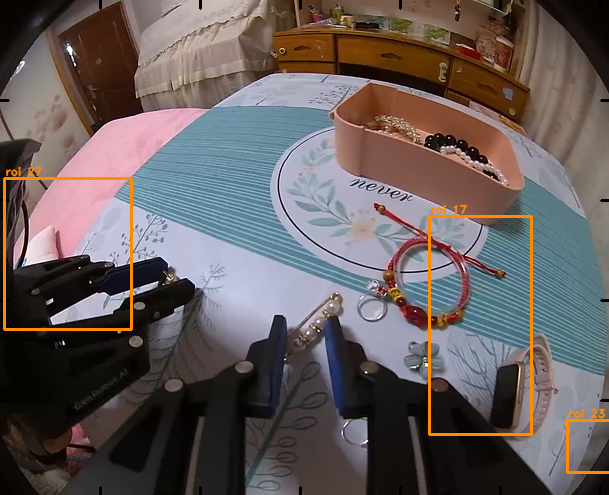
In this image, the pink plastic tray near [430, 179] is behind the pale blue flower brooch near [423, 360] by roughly 40 millimetres.
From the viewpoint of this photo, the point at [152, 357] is 130 millimetres away.
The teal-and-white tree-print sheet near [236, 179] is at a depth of 207 millimetres.
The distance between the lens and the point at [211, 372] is 124 millimetres.
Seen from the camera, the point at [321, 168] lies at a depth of 201 millimetres.
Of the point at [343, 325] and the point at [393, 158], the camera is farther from the point at [393, 158].
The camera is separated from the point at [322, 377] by 118 millimetres.
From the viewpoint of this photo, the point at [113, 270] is 117 millimetres away.
